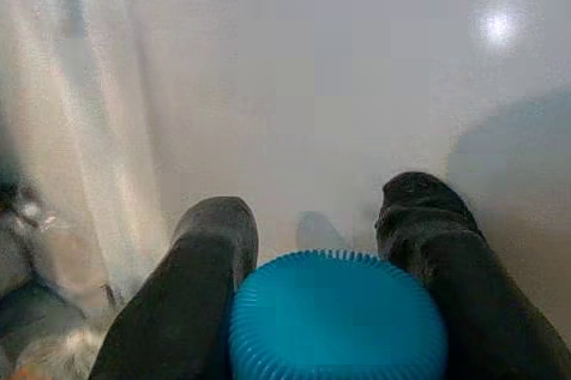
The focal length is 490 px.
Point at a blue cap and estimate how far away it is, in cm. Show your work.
Pixel: (337, 357)
Edge pixels: (230, 365), (445, 365)
Apparent span = 445 - 230 = 215 px
Actual span ≈ 2.7 cm
Distance from the camera = focal length * actual span / apparent span = 490 * 2.7 / 215 = 6.2 cm
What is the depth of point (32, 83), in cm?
38.4
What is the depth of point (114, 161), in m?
0.342
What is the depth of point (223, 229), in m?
0.080
